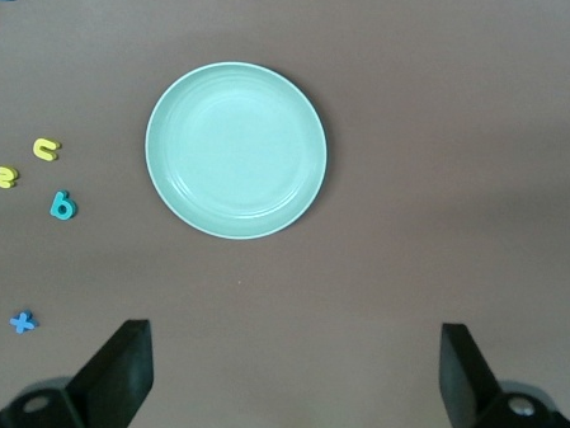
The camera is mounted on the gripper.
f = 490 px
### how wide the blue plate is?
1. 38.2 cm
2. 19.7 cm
2

